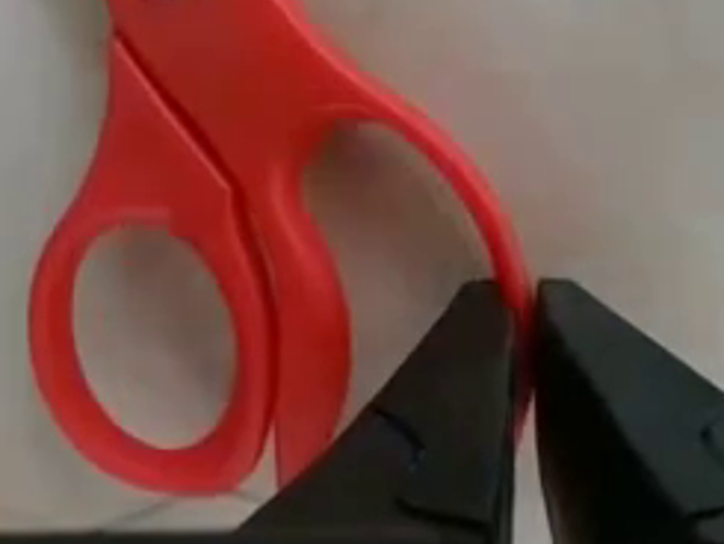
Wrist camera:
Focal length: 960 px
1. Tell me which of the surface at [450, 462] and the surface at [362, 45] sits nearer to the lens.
The surface at [450, 462]
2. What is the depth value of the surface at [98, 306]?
About 0.126 m
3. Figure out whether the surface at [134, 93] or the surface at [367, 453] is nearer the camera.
The surface at [367, 453]
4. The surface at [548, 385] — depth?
About 0.097 m
